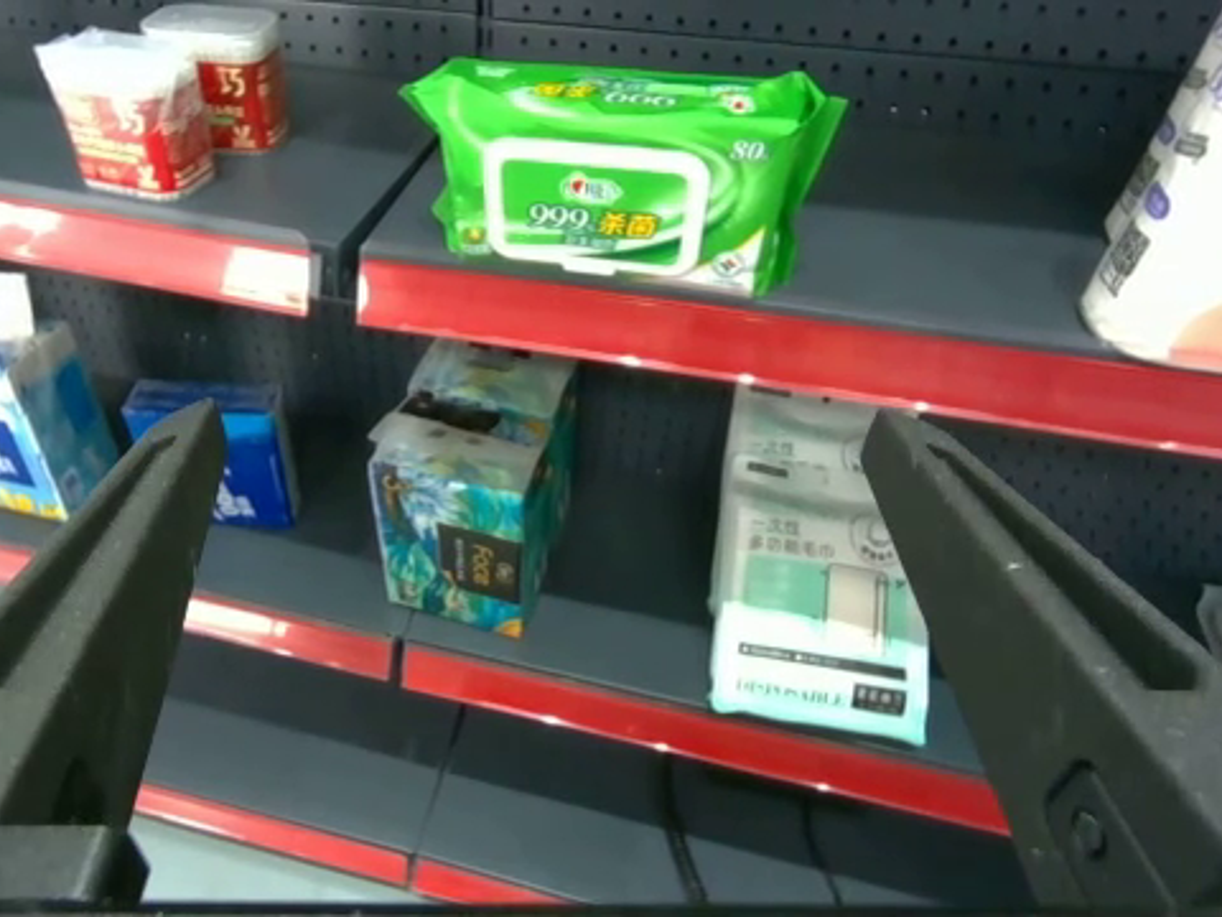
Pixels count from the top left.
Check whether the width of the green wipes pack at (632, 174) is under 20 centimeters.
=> Yes
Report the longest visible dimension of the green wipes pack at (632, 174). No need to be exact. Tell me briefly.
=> 19 centimeters end to end.
